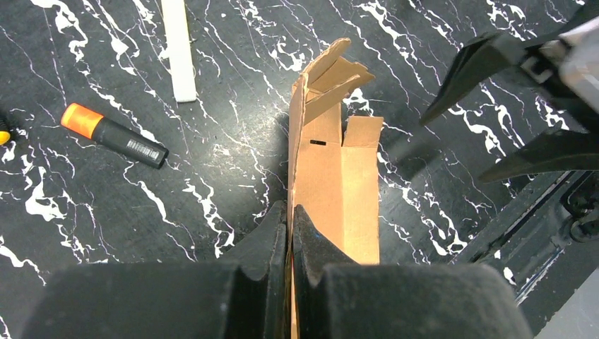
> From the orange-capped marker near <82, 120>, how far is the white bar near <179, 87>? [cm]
About 10.3 cm.
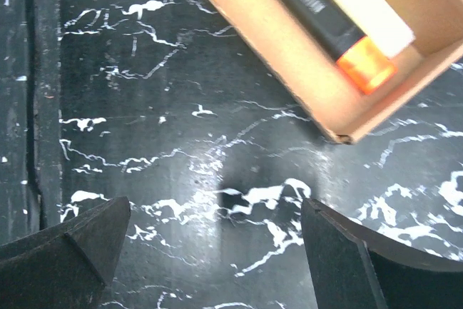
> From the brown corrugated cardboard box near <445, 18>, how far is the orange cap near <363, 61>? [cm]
About 5.1 cm.
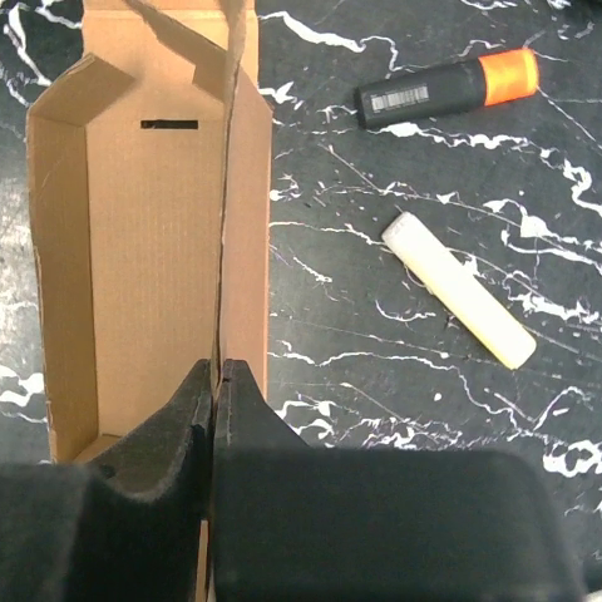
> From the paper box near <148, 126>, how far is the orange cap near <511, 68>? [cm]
About 20.8 cm.
